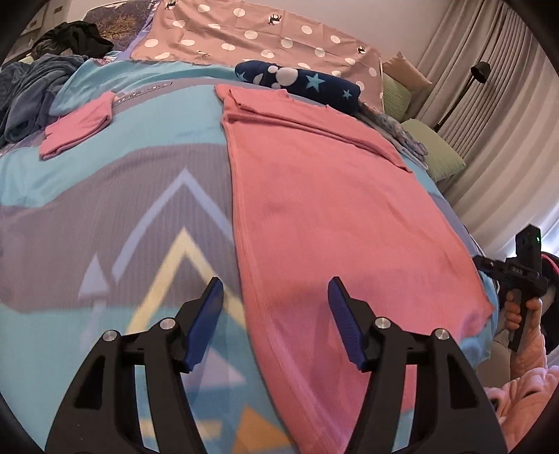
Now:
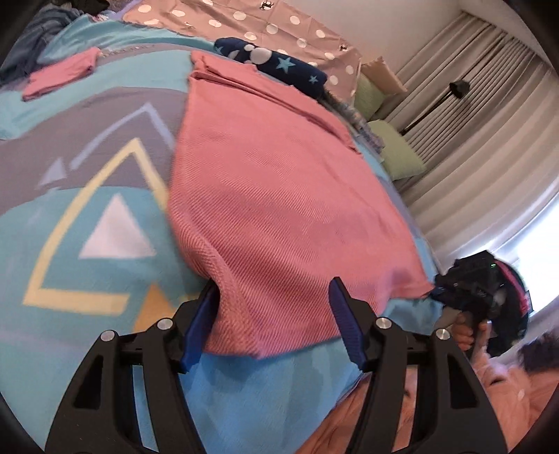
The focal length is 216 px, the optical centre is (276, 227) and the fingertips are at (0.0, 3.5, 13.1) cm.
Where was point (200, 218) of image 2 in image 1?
[285, 333]
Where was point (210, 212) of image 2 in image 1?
[295, 322]
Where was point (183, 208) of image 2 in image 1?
[264, 325]
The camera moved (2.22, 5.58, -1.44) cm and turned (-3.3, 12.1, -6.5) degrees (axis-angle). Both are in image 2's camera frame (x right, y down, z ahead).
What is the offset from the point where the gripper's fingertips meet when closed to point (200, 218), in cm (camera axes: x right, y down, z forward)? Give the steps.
In image 1: (285, 333)
Lens distortion: too large to triangulate
Depth by eye ≈ 12.2 cm
Right of the camera ≈ -4.6 cm
Down from the camera ≈ -0.5 cm
Offset = (right, down, depth) - fingertips = (-4.6, -0.5, 12.2) - (0.0, 3.5, 13.1) = (-4.6, -4.0, -0.9) cm
If I closed now, would that point be between the fingertips? no
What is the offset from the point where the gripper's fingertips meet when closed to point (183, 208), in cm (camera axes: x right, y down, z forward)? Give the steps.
In image 1: (264, 325)
Lens distortion: too large to triangulate
Depth by eye ≈ 11.9 cm
Right of the camera ≈ -5.5 cm
Down from the camera ≈ -1.1 cm
Offset = (right, down, depth) - fingertips = (-5.5, -1.1, 11.9) - (0.0, 3.5, 13.1) = (-5.5, -4.6, -1.2) cm
If I closed now, would that point be between the fingertips? no
